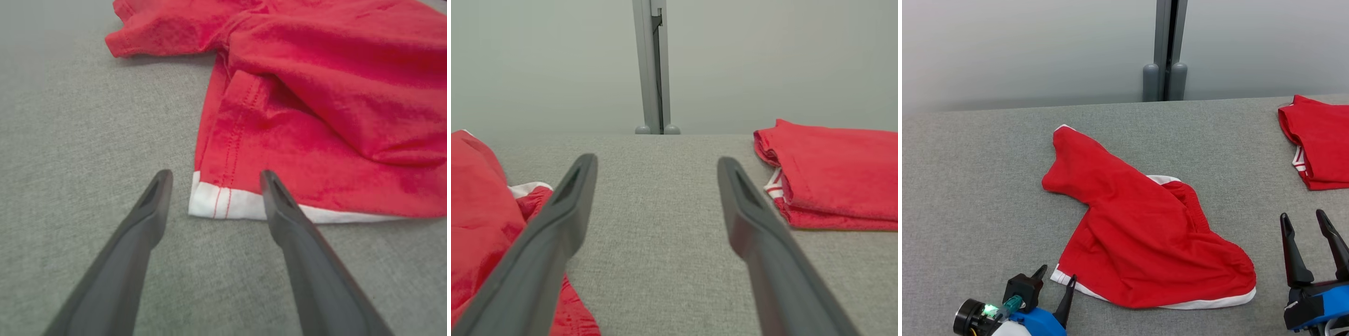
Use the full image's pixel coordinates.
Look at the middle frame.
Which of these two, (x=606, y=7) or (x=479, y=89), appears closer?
(x=606, y=7)

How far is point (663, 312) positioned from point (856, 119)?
2.141ft

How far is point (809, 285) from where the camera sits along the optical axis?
6.6cm

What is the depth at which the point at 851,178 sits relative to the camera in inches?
11.04

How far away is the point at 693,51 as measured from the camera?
62.7 centimetres

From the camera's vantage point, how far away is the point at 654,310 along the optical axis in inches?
8.02

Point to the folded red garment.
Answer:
(881, 176)

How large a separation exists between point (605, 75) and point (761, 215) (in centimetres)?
65.5

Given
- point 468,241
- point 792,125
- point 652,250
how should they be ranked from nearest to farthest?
point 468,241
point 652,250
point 792,125

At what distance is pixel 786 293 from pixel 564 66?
708 millimetres

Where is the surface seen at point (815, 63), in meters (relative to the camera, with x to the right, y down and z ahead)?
(0.287, -0.211, 0.618)

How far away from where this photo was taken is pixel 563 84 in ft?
2.269

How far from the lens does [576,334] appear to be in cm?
16.3

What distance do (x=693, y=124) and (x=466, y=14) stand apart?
56.5 cm

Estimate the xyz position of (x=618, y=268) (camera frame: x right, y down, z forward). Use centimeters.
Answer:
(-4.3, 7.3, 23.0)

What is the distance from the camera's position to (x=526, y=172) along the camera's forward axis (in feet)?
1.132

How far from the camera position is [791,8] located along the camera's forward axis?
56.5 centimetres

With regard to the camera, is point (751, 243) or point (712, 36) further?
point (712, 36)
